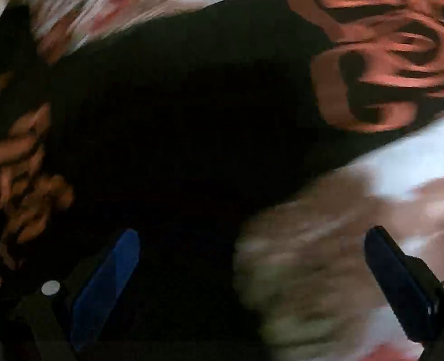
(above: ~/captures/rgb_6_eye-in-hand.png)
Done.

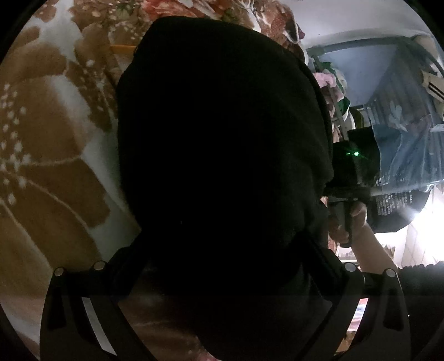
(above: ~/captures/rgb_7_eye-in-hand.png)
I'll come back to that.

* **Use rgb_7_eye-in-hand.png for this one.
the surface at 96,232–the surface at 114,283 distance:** 3.6 centimetres.
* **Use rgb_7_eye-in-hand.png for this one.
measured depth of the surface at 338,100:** 67.7 centimetres.
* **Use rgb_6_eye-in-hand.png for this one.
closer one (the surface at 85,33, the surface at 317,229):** The surface at 317,229.
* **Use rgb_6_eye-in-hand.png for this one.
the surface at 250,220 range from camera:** 20.4 centimetres.
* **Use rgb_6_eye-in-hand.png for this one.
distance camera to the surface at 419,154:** 17.8 centimetres.
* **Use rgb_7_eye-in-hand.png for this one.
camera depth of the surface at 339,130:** 70.8 centimetres.
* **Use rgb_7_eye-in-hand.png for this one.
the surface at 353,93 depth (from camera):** 111.2 centimetres.
